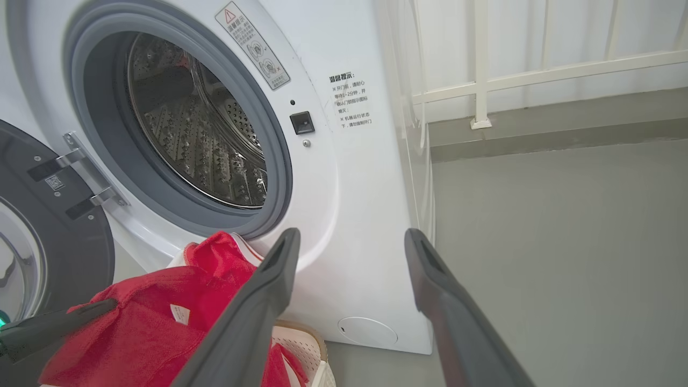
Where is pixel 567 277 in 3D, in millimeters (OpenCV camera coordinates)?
(426, 162, 487)

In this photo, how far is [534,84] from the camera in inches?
33.95

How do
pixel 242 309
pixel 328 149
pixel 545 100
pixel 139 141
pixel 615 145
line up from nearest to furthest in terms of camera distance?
pixel 242 309, pixel 328 149, pixel 139 141, pixel 615 145, pixel 545 100

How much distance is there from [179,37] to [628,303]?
2.420 feet

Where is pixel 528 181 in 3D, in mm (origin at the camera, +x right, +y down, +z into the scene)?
(516, -33, 728)

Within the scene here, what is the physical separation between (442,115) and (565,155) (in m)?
0.396

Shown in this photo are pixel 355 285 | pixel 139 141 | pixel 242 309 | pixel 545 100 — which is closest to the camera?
pixel 242 309

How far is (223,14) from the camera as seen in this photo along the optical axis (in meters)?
0.221

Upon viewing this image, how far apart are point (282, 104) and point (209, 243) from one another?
0.232 m

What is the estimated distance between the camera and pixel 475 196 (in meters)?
0.728

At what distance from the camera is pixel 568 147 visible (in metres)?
0.782

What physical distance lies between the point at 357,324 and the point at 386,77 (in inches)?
14.60

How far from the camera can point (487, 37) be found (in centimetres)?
74.8

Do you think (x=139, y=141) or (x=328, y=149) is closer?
(x=328, y=149)

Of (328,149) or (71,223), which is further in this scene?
(71,223)

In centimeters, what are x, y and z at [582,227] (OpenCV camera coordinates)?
(52.8, 7.5, 56.6)

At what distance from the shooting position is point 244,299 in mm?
68

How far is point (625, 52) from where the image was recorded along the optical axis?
0.718 meters

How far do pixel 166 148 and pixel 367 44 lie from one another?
0.448m

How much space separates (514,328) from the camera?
0.440 meters

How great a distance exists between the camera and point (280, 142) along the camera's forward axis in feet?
0.938

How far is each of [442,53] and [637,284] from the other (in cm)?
75.5

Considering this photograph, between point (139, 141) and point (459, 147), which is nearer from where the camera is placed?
point (139, 141)
